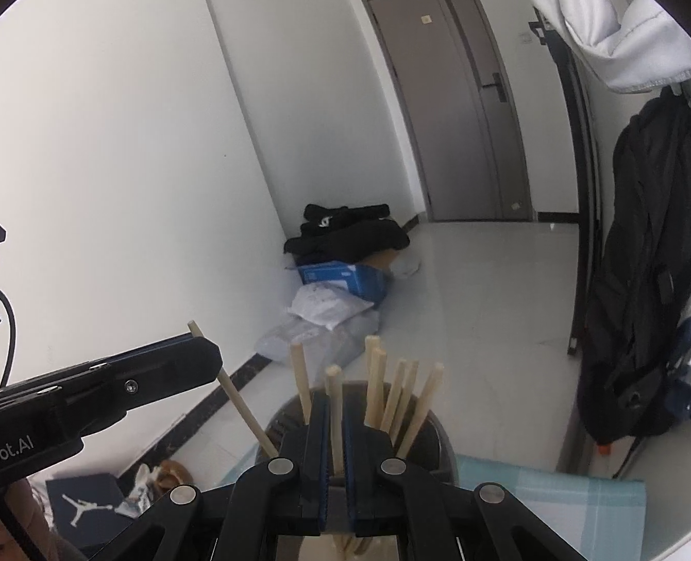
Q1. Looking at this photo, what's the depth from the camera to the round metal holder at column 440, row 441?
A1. ~13.1 cm

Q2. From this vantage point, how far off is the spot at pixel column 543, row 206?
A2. ~196.8 cm

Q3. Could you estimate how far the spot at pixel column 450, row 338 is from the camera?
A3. ~113.2 cm

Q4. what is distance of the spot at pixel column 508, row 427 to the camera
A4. ~70.5 cm

